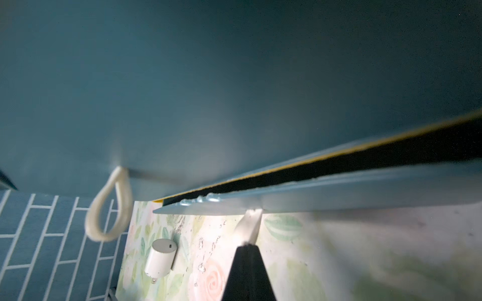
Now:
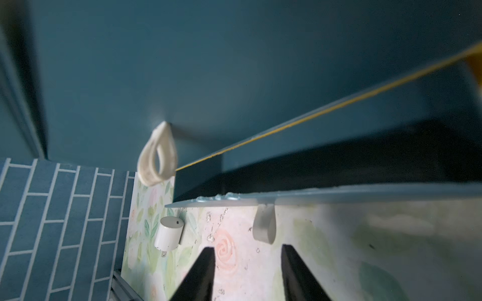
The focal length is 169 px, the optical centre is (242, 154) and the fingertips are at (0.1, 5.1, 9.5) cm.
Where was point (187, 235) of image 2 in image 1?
[180, 261]
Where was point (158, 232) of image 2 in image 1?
[149, 256]
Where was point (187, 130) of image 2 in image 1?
[148, 173]
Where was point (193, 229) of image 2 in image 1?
[185, 255]
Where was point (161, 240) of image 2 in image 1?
[151, 266]
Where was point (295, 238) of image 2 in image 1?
[289, 282]
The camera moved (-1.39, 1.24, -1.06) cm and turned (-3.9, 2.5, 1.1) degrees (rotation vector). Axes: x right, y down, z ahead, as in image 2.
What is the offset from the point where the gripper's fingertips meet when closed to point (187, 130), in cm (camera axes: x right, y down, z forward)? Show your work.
In image 1: (148, 173)
Lens distortion: small
Corrected for the turn = (148, 173) rotated by (3.9, -2.5, -1.1) degrees = (139, 164)
Parallax in x = 139 − 187 = -48 px
Pixels from centre = 139 − 242 = -103 px
Depth = (focal length × move right − pixels from centre × move ahead) / parallax = (169 × (-1.39) − (-103) × (-1.06)) / (-48) = (-234.91 − 109.18) / (-48) = -344.09 / (-48) = 7.2 cm
Right of the camera = (x − centre x) × depth / focal length = (187 − 242) × 7.2 / 169 = -2.3 cm
Down from the camera = (y − centre y) × depth / focal length = (130 − 154) × 7.2 / 169 = -1.0 cm
From the fingertips = (right, down, depth) − fingertips = (-2.3, -1.0, 7.2) − (0.1, 5.1, 9.5) = (-2.4, -6.1, -2.3) cm
If I closed now, would that point be between the fingertips? no
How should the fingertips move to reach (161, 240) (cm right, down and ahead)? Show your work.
In image 1: (151, 266)
Lens distortion: small
Corrected for the turn = (151, 266) rotated by (3.9, -2.5, -1.1) degrees = (147, 254)
Parallax in x = 147 − 161 = -14 px
Pixels from centre = 147 − 242 = -95 px
Depth = (focal length × move right − pixels from centre × move ahead) / parallax = (169 × (-1.39) − (-95) × (-1.06)) / (-14) = (-234.91 − 100.7) / (-14) = -335.61 / (-14) = 24.0 cm
Right of the camera ≈ -11.5 cm
Down from the camera ≈ 11.3 cm
From the fingertips = (right, down, depth) − fingertips = (-11.5, 11.3, 24.0) − (0.1, 5.1, 9.5) = (-11.6, 6.2, 14.5) cm
If I closed now, would that point be between the fingertips? no
